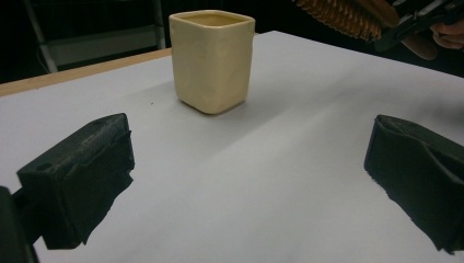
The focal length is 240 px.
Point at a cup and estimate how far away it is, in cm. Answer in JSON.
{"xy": [211, 33], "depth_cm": 24.2}
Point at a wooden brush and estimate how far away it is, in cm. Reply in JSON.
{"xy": [358, 18], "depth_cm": 23.0}
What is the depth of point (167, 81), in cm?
38.5
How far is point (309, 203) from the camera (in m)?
0.203
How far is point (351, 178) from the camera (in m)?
0.231
